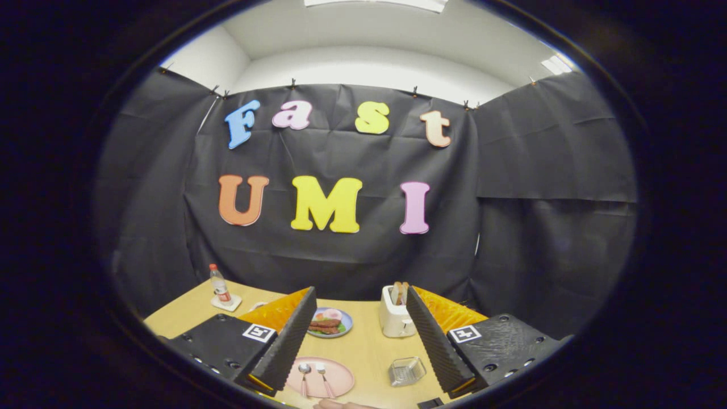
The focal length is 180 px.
Is the white toaster located at <396, 318> or the spot at pixel <253, 237> the nearer one? Reply in plain English. -> Comparing the white toaster located at <396, 318> with the spot at pixel <253, 237>, the nearer to the camera is the white toaster located at <396, 318>.
Is the spot at pixel <506, 128> or the spot at pixel <463, 172> the nearer one? Reply in plain English. -> Comparing the spot at pixel <506, 128> with the spot at pixel <463, 172>, the nearer to the camera is the spot at pixel <506, 128>.
Is the spot at pixel <377, 284> or the spot at pixel <397, 311> the nearer one? Reply in plain English. -> Comparing the spot at pixel <377, 284> with the spot at pixel <397, 311>, the nearer to the camera is the spot at pixel <397, 311>.
